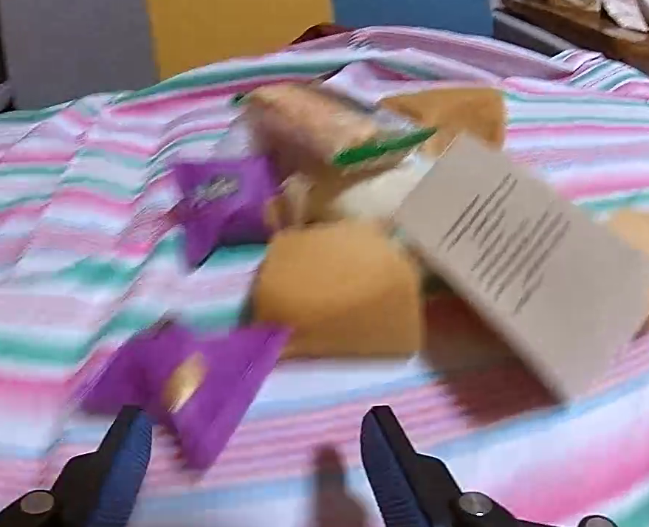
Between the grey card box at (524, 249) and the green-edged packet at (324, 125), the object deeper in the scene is the green-edged packet.
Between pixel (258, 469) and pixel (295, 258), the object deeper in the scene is pixel (295, 258).
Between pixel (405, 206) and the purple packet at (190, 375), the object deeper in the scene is pixel (405, 206).
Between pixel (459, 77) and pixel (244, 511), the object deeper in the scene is pixel (459, 77).
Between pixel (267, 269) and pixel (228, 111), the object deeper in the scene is pixel (228, 111).
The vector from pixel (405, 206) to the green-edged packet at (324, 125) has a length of 0.056 metres.
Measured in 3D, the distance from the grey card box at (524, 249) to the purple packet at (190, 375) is 0.116 metres.
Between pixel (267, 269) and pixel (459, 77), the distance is 0.421 metres.
